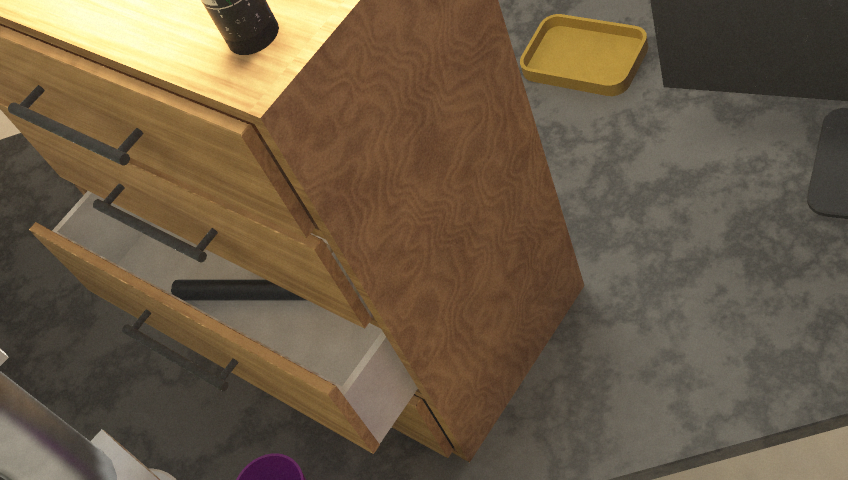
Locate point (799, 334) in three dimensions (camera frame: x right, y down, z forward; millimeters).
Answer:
(433, 109, 1245)

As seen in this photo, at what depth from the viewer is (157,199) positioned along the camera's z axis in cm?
109.2

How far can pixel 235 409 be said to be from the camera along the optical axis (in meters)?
1.405

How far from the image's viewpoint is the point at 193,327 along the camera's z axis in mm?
1143

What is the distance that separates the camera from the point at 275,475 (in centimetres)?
127.8

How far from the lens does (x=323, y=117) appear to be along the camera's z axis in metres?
0.839

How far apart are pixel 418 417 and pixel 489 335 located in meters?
0.120

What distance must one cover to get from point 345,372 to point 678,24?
21.78 inches

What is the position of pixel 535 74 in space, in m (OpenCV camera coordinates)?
(0.162, -0.241, 1.570)

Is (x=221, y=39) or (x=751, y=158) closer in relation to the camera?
(x=221, y=39)

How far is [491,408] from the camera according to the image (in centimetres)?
126.7

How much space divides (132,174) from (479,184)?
344 mm

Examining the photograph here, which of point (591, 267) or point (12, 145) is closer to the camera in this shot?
point (591, 267)

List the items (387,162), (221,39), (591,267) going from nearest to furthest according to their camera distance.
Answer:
1. (221,39)
2. (387,162)
3. (591,267)

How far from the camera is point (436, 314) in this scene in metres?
1.086

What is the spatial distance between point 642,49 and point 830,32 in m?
0.384

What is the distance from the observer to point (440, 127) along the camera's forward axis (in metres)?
0.976

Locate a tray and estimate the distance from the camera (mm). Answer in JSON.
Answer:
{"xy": [584, 54], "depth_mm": 1585}
